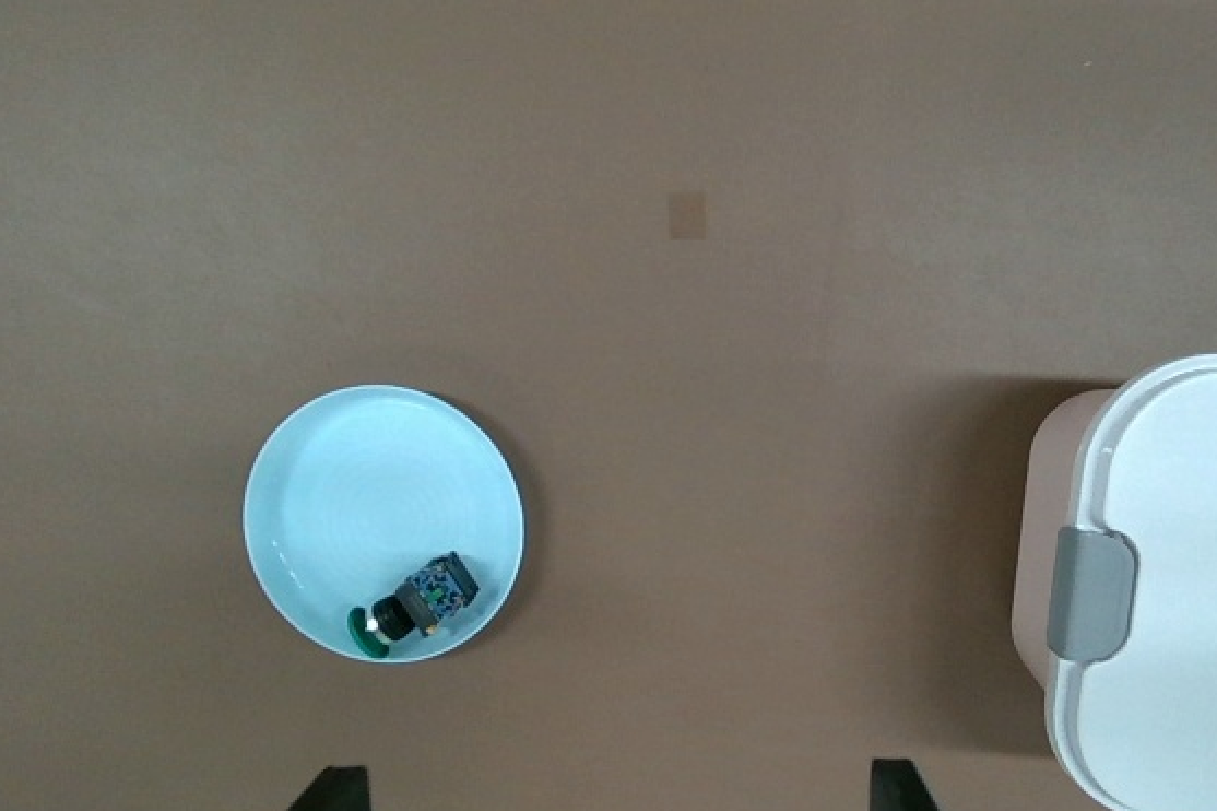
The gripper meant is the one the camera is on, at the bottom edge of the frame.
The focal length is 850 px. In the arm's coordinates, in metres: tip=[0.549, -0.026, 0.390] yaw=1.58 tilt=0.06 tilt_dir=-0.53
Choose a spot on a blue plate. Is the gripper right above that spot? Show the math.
Blue plate: at (359, 484)
Spot straight below the gripper: (683, 469)
Offset right in the picture ≈ -0.216 m
Offset up in the picture ≈ -0.005 m
Picture right, in the arm's axes = (cos(yaw), sin(yaw)) = (cos(1.58), sin(1.58)) = (-0.009, 1.000)
Picture up, in the arm's axes = (-sin(yaw), cos(yaw)) = (-1.000, -0.009)
Move = offset right * picture right + offset up * picture up = -0.216 * (-0.009, 1.000) + (-0.005) * (-1.000, -0.009) = (0.007, -0.216) m
New position = tip + move = (0.549, -0.026) + (0.007, -0.216) = (0.556, -0.242) m
Distance to move = sqrt(0.007^2 + (-0.216)^2) = 0.216 m
Lined up (within 0.02 m)? 0.216 >= 0.02, so no
